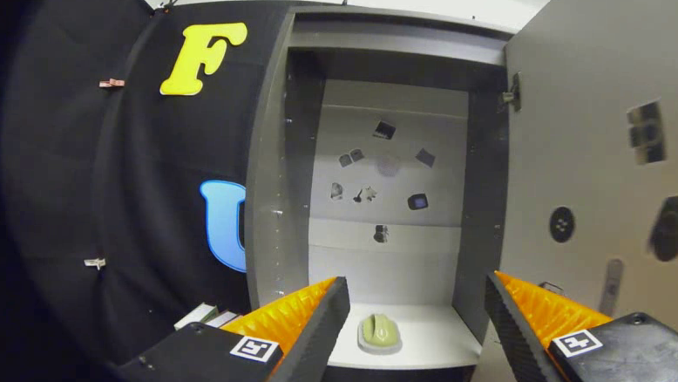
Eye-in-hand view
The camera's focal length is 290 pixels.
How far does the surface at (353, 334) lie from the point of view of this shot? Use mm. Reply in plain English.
The surface at (353, 334) has a depth from the camera of 487 mm.
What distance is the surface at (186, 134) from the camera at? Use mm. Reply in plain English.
The surface at (186, 134) has a depth from the camera of 735 mm.
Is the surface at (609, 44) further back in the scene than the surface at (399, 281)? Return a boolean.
False
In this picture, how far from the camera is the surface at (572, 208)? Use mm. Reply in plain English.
The photo places the surface at (572, 208) at a depth of 197 mm.
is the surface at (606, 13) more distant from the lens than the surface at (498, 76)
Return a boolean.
False
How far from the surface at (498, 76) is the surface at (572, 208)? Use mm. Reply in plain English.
Between the surface at (572, 208) and the surface at (498, 76), the distance is 302 mm.
